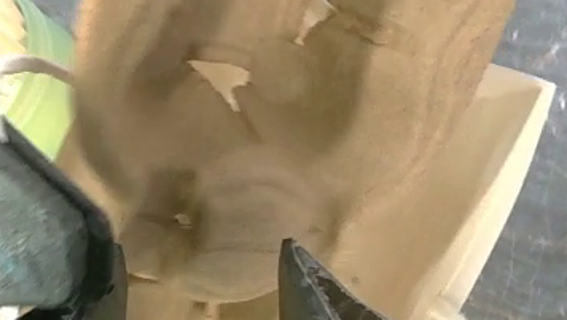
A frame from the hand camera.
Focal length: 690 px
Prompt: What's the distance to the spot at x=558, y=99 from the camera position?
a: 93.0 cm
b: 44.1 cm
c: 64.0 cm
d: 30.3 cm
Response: b

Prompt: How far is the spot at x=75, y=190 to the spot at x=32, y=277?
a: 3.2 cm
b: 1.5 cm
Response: b

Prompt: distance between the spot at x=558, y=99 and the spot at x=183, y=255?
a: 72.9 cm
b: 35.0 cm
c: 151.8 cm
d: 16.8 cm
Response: b

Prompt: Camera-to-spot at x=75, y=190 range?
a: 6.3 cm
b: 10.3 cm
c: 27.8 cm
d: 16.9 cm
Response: b

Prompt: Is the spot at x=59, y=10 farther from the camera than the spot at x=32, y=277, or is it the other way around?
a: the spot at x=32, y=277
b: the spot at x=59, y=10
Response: b

